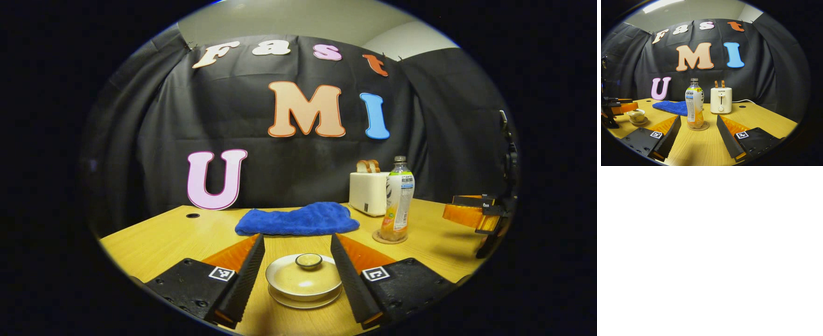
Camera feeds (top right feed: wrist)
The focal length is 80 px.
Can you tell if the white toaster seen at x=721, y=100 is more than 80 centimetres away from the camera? no
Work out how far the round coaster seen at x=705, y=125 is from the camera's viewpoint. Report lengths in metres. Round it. 0.27 metres
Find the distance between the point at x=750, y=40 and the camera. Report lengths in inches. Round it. 25 inches
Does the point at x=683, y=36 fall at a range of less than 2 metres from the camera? yes
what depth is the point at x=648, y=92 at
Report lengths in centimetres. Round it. 73 centimetres
